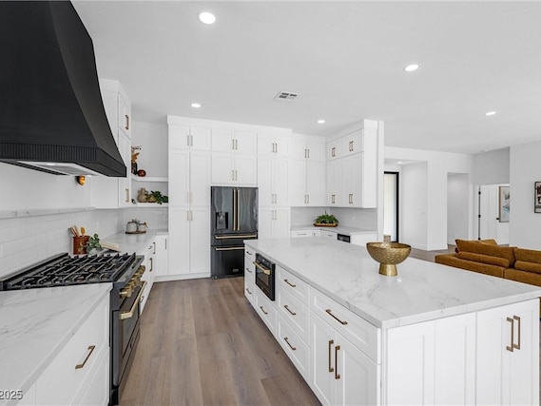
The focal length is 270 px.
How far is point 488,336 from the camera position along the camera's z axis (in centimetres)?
134

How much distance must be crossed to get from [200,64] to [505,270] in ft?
13.7

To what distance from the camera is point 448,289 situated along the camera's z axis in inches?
57.7

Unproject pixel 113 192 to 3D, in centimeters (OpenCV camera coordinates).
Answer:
(-187, -13, 323)

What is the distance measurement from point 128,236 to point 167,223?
99 cm

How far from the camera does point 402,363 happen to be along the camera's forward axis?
1178 mm

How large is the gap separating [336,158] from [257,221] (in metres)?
2.11

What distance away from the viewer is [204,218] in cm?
469

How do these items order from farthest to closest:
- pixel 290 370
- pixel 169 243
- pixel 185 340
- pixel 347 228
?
pixel 347 228 > pixel 169 243 > pixel 185 340 > pixel 290 370

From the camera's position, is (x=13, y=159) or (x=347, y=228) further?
(x=347, y=228)

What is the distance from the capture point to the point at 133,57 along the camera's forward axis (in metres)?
2.61

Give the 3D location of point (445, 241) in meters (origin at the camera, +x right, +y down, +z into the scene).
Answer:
(4.99, 1.08, 7.62)

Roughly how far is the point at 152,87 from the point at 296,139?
3.02m

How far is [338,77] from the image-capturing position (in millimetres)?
3018

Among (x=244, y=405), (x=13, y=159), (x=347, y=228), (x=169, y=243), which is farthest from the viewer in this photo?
(x=347, y=228)

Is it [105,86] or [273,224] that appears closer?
[105,86]

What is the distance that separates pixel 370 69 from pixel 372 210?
9.36 feet

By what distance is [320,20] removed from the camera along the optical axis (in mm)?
2045

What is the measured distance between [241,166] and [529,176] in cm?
682

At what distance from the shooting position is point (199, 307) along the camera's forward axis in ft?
11.1

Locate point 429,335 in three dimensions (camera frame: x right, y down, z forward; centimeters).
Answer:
(72, 60, 122)

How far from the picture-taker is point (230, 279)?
4.59 m

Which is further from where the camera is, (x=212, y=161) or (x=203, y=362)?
(x=212, y=161)
